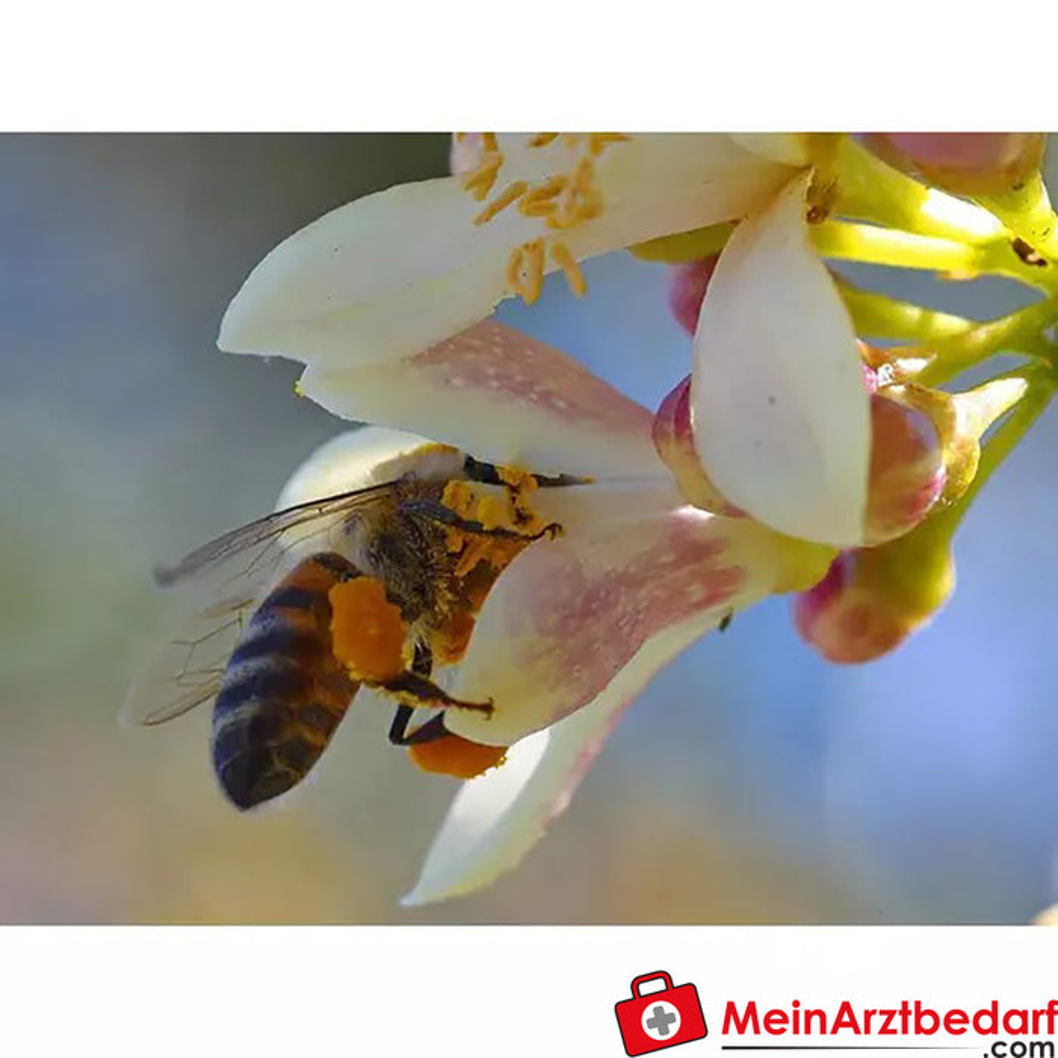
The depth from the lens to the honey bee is 8 cm.
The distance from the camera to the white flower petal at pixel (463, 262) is 7 cm.
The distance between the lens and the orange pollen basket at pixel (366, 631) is 8 cm.
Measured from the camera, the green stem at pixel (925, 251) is 7 cm away.
